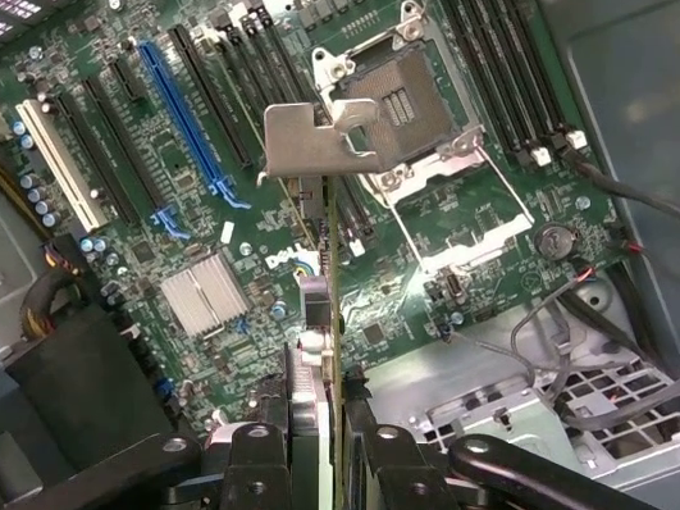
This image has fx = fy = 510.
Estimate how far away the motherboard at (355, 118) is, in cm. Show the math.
Real span ≈ 31.9 cm
Opposite edges: (56, 231), (549, 46)
Span in the image = √((549 - 56)² + (231 - 46)²) = 527 px
Distance = focal length × real span / span in the image = 510 × 31.9 / 527 = 30.9 cm
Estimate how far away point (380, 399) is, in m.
0.353
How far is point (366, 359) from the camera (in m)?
0.332
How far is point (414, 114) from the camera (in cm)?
29.4
